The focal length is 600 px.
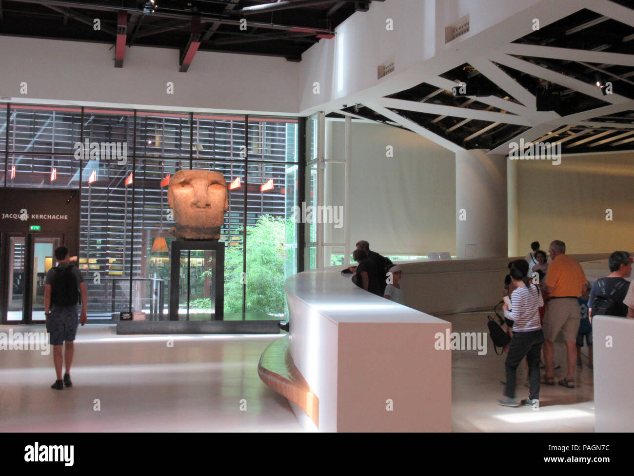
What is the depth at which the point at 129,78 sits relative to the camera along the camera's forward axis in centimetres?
1527

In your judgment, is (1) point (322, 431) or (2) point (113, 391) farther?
(2) point (113, 391)

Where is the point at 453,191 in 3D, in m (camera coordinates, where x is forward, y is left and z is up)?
(20.28, -4.61, 1.58)

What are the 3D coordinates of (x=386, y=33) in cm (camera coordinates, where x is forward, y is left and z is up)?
(1153, -134, 393)

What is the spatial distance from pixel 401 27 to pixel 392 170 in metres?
8.82

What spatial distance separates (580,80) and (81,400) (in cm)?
961

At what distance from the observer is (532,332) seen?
19.8 feet

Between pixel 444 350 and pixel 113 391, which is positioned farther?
pixel 113 391

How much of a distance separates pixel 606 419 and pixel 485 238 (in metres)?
11.1

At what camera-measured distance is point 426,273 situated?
13.3 meters

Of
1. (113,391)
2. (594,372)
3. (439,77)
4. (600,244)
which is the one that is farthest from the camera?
(600,244)

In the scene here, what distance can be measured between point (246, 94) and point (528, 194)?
1151 centimetres

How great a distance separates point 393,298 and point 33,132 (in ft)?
39.6

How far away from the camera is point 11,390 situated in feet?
24.0

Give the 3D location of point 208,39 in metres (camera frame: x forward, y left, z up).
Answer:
(15.08, 2.72, 4.99)

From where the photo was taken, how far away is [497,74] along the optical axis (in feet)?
35.4

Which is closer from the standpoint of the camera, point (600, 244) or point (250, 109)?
point (250, 109)

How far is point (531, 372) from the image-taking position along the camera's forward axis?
6199 millimetres

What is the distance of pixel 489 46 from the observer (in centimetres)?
929

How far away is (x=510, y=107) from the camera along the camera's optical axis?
1261cm

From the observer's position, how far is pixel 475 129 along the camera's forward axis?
51.0ft

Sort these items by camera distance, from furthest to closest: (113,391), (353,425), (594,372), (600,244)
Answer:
(600,244), (113,391), (594,372), (353,425)

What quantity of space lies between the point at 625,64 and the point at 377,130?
1029 cm
